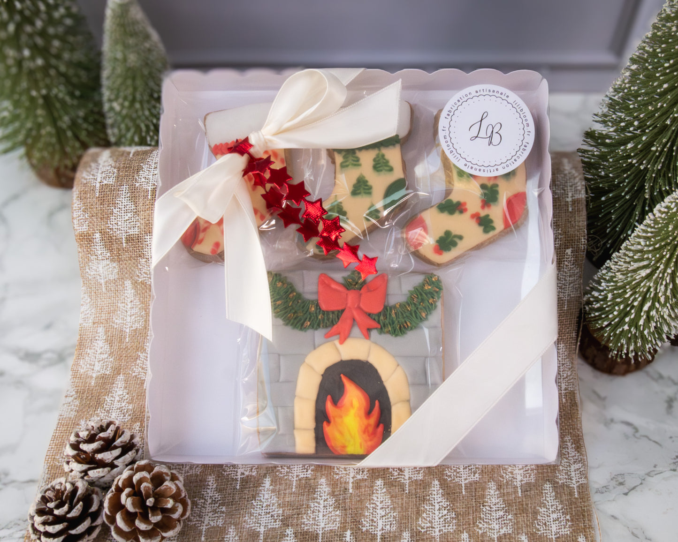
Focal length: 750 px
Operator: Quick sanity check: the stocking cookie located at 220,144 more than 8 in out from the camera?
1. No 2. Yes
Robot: 2
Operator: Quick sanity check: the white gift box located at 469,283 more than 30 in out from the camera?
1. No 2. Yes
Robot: 1
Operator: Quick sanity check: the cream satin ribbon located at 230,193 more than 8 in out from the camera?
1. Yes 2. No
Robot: 1
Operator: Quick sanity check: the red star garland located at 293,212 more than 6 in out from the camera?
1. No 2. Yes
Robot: 2
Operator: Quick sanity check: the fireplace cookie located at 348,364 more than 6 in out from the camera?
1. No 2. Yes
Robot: 2
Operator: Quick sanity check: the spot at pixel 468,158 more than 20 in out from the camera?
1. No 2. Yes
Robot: 1
